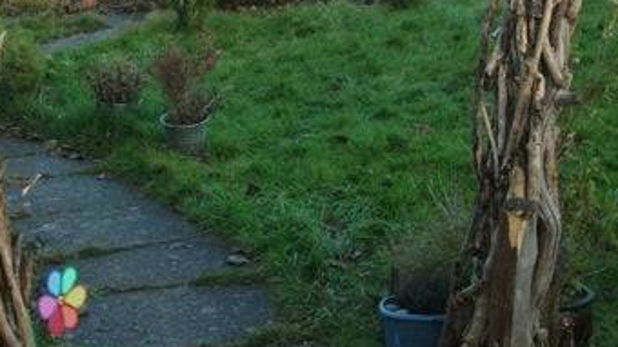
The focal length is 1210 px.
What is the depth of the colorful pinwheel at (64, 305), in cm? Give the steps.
Edges: (61, 267), (61, 336)
True size ≈ 24.1 cm
Apparent size = 336 − 267 = 69 px
Distance = focal length × true size ÷ apparent size = 1210 × 24.1 ÷ 69 = 422.6 cm
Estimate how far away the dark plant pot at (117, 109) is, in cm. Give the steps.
Edges: (97, 109), (137, 109)
True size ≈ 27.3 cm
Apparent size = 137 − 97 = 40 px
Distance = focal length × true size ÷ apparent size = 1210 × 27.3 ÷ 40 = 825.8 cm
